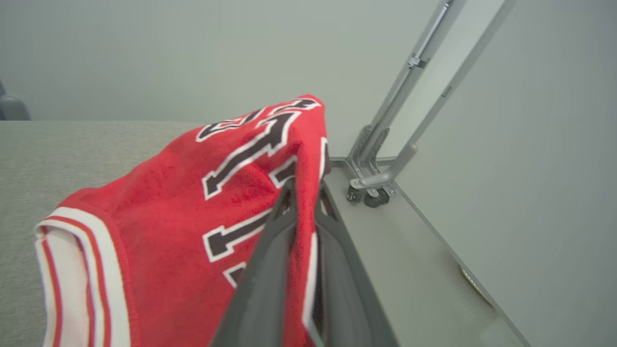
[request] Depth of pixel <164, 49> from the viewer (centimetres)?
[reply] It's roughly 50.9 cm from the lens.
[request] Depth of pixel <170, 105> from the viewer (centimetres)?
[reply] It's roughly 59.3 cm from the lens.
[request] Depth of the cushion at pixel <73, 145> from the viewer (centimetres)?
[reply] It's roughly 25.9 cm from the lens.
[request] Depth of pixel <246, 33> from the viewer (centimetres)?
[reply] It's roughly 55.0 cm from the lens.
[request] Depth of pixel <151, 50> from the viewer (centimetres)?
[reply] It's roughly 50.0 cm from the lens.
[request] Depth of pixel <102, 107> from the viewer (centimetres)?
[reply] It's roughly 53.3 cm from the lens.
